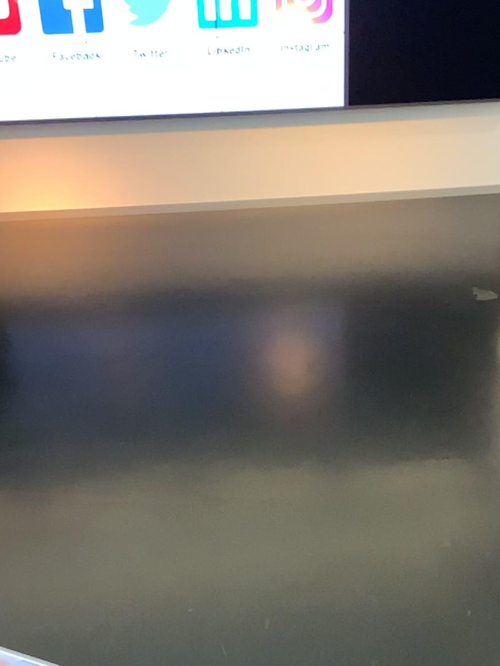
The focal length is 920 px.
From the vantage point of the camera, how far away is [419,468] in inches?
175

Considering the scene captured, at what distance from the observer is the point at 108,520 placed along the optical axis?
419cm

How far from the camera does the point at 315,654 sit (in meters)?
3.39

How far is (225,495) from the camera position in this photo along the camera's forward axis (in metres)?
4.32

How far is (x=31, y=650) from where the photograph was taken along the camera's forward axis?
11.3 ft

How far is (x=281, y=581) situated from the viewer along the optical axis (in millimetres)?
3764

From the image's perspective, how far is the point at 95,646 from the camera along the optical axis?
3.48 m

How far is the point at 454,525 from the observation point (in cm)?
404
